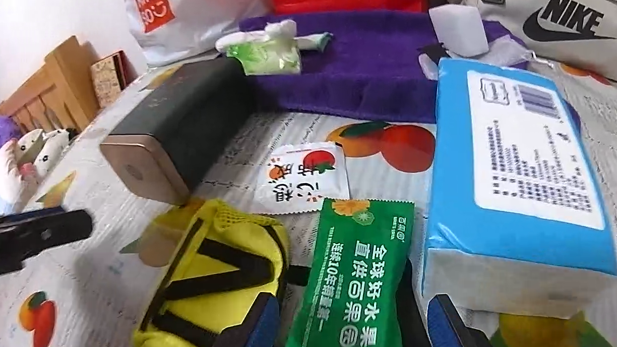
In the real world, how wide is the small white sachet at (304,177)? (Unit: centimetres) 6.6 centimetres
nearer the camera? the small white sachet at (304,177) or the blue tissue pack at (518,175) the blue tissue pack
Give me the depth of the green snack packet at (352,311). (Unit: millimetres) 137 millimetres
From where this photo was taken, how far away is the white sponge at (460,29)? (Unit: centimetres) 25.1 centimetres
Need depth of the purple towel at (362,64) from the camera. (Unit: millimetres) 308 millimetres
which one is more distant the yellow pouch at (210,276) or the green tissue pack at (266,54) the green tissue pack
